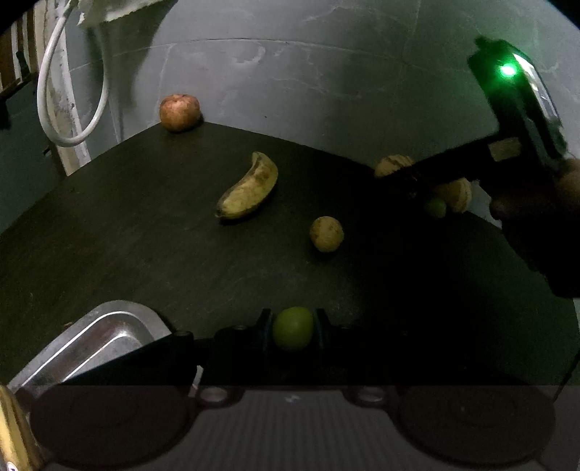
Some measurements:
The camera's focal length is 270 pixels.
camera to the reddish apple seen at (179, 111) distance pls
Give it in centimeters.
About 33.0 cm.
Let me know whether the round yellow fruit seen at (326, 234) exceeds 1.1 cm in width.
Yes.
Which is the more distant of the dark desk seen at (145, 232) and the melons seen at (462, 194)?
The melons.
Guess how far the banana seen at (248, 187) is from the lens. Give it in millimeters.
About 224 mm.
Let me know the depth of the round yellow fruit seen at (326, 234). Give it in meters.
About 0.203 m.
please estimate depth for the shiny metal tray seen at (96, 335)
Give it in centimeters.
About 13.9 cm.
